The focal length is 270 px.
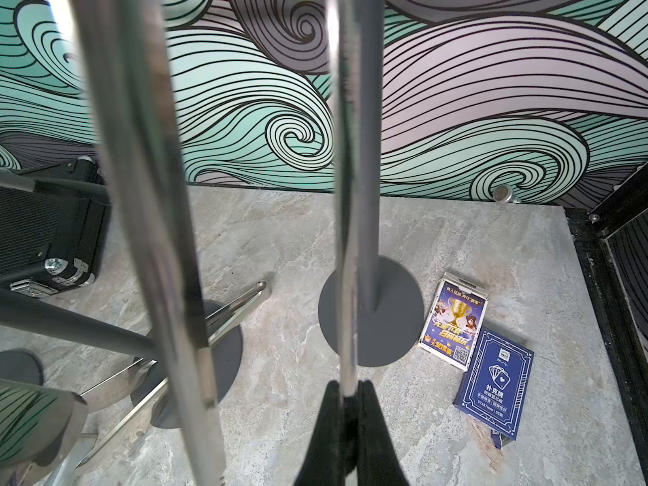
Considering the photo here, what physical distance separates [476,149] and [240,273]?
375 mm

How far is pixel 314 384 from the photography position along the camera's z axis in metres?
0.332

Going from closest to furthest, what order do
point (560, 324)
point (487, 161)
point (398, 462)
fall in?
point (398, 462) → point (560, 324) → point (487, 161)

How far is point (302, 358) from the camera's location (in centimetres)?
34.9

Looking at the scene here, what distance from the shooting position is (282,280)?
0.404 m

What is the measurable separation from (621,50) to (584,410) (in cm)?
35.1

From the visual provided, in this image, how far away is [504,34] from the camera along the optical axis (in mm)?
251

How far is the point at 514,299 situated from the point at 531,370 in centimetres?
8.1

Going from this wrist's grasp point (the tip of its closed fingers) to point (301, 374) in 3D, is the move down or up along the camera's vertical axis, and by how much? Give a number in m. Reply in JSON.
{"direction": "down", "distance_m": 0.101}

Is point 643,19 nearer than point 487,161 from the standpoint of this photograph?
Yes

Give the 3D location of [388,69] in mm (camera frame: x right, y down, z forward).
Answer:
(76, -187, 308)

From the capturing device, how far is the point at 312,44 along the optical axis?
1.025ft

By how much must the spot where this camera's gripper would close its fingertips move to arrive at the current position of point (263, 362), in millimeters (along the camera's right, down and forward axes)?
(-83, 91, 258)

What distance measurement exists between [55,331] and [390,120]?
0.382 meters

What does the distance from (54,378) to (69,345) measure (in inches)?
1.49

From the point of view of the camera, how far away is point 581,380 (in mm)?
293

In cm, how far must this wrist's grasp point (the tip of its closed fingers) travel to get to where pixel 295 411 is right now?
26.6

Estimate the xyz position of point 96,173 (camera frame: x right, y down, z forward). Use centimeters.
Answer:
(-37.9, -11.0, 49.4)

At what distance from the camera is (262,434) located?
0.316 m

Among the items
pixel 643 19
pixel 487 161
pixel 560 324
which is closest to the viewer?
pixel 643 19

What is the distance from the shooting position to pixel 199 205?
488 mm

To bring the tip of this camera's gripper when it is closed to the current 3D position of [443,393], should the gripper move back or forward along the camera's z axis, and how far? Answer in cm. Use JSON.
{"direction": "forward", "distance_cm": 21.3}

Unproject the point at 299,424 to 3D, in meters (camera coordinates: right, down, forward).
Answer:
(-0.026, 0.192, 0.315)

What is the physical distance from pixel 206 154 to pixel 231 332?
11.34 inches

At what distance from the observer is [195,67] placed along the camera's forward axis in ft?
1.204

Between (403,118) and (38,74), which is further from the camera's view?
(38,74)

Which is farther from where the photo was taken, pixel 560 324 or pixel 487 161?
pixel 487 161
